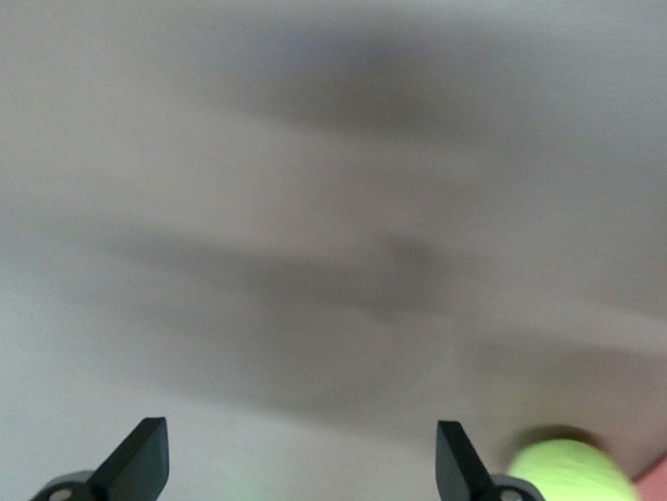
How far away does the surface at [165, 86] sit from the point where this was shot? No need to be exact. Around 19 centimetres
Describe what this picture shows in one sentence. Two black gripper fingers reach in from the bottom edge over a plain pale grey surface with soft shadows, with a bright yellow-green rounded object and a bit of something reddish-pink at the lower right.
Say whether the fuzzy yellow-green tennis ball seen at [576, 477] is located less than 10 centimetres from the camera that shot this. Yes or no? No
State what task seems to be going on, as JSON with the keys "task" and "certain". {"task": "unclear; possibly moving towards a yellow-green rounded object to pick it up", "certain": false}
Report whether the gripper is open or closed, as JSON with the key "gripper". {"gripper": "open"}
